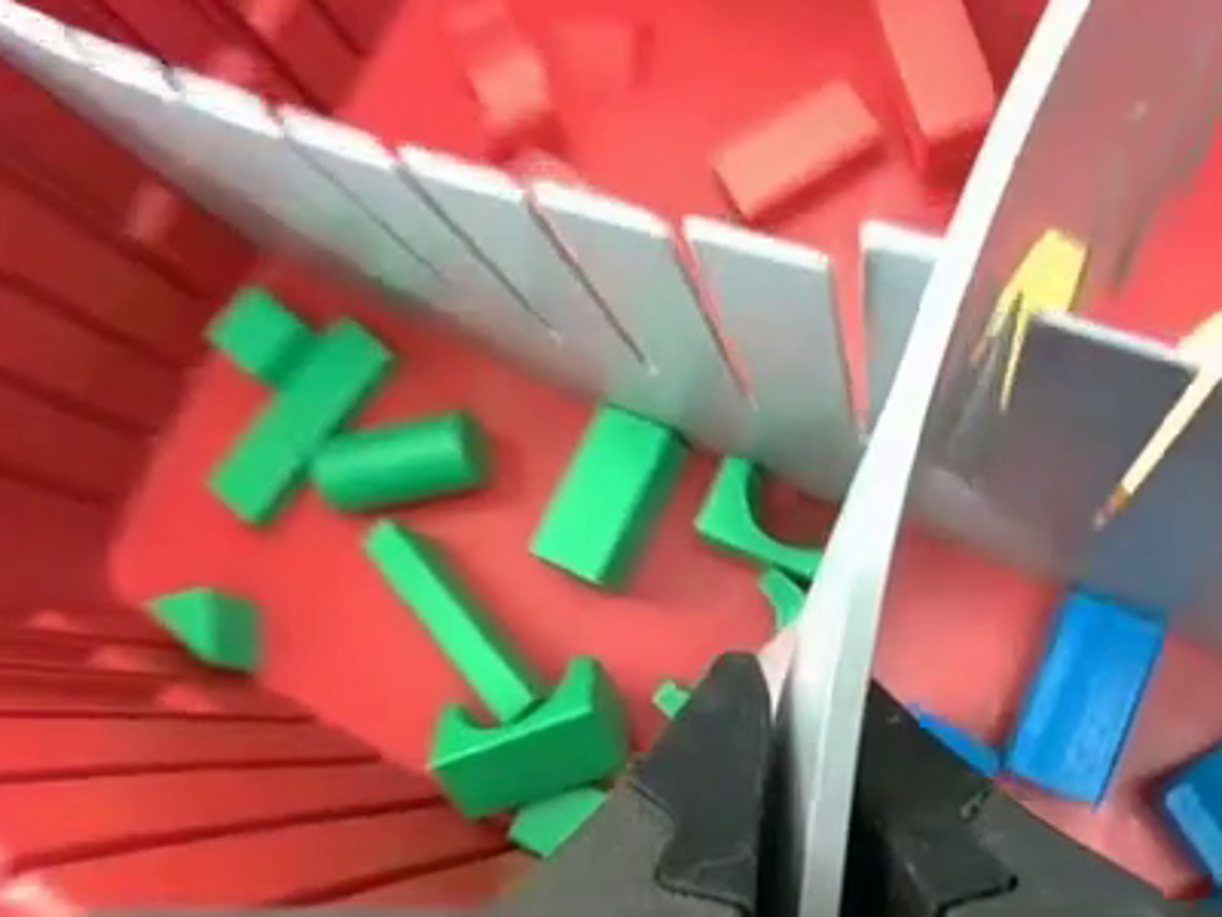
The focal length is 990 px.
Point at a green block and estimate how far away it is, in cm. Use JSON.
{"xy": [630, 453], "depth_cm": 24.5}
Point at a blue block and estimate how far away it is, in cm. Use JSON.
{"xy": [1086, 692], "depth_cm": 21.4}
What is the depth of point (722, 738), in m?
0.083
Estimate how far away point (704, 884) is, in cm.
6.0
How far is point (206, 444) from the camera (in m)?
0.293
